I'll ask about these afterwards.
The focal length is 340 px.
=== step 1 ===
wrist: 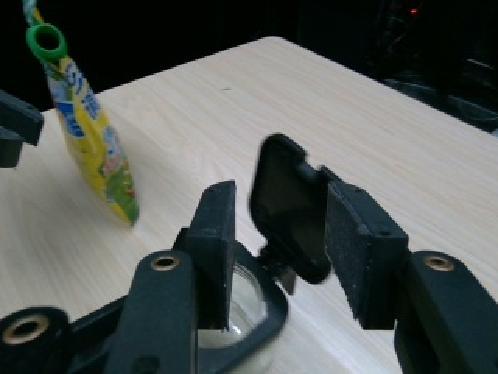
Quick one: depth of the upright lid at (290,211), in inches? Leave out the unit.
7.8
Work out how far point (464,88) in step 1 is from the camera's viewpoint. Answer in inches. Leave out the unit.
71.2
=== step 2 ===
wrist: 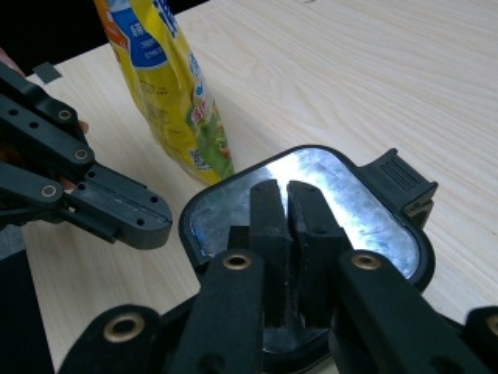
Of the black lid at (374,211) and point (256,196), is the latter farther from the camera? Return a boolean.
false
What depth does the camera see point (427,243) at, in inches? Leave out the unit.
4.3
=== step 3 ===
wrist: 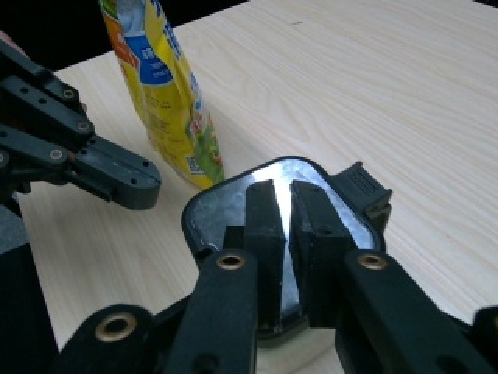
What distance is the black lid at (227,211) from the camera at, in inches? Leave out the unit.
6.0
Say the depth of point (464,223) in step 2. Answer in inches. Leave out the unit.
8.2
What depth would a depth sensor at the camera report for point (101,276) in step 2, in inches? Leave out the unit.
8.7
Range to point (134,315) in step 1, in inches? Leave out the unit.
2.2
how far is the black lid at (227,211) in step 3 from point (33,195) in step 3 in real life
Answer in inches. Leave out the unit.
9.0
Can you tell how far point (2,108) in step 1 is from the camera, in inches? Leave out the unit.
8.0
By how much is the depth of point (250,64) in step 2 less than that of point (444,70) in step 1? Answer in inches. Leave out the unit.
47.5
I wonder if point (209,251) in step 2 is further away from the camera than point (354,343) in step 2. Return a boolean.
true
